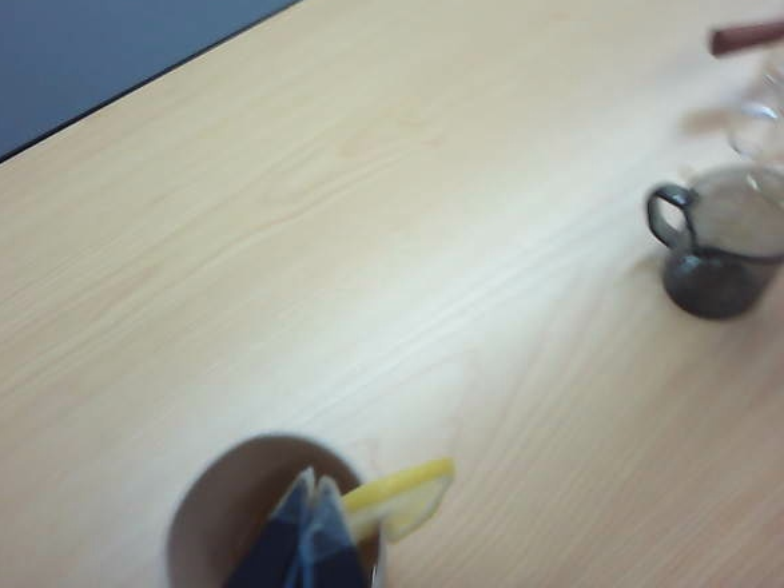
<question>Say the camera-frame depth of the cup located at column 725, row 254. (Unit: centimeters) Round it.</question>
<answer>I'd estimate 27 centimeters.</answer>
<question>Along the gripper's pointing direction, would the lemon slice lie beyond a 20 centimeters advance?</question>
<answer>no</answer>
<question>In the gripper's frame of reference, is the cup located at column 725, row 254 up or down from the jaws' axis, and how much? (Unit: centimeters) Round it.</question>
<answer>You'd move 5 centimeters down.</answer>
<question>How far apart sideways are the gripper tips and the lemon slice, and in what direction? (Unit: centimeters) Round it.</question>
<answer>Best guess: 2 centimeters to the right.</answer>
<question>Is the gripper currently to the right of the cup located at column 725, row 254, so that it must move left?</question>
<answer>no</answer>
